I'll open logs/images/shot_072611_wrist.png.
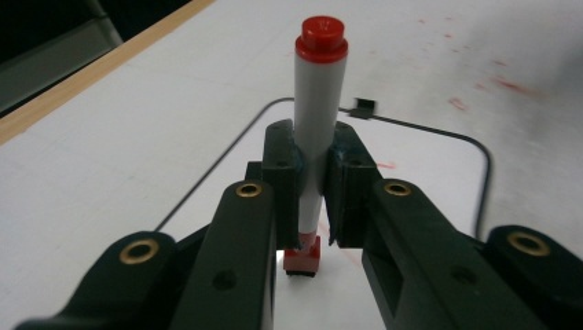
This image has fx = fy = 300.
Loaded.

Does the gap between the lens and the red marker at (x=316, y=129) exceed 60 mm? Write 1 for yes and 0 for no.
1
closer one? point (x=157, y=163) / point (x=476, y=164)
Point (x=476, y=164).
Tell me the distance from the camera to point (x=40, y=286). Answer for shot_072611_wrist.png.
167 mm.
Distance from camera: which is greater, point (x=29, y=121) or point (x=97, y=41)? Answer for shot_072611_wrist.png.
Point (x=97, y=41).
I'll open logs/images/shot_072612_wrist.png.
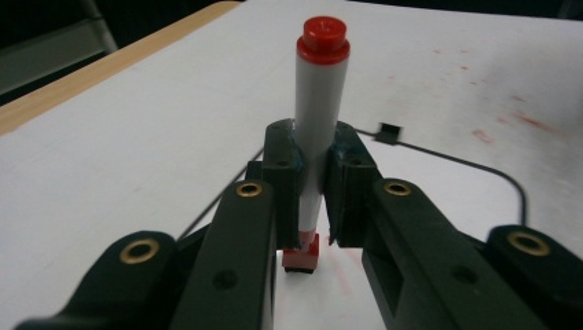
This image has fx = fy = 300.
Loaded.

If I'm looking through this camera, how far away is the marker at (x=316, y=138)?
90 mm.
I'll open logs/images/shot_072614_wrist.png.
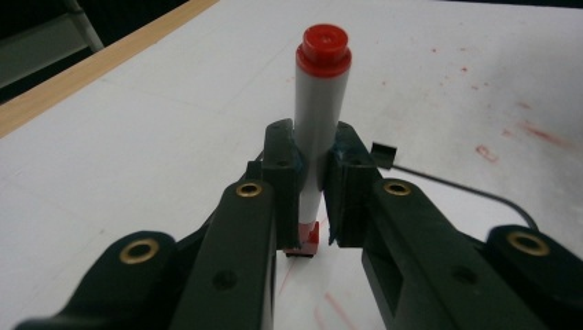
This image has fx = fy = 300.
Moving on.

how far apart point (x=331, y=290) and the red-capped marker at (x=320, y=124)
90 mm.
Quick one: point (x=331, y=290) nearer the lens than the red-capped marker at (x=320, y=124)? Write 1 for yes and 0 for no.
0
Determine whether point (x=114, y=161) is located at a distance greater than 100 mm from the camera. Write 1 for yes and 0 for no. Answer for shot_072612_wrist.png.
1
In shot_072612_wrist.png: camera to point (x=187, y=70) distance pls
310 mm.
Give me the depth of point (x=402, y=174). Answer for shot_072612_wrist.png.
188 mm.
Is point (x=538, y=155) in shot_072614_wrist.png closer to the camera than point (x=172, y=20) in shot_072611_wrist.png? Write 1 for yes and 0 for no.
1
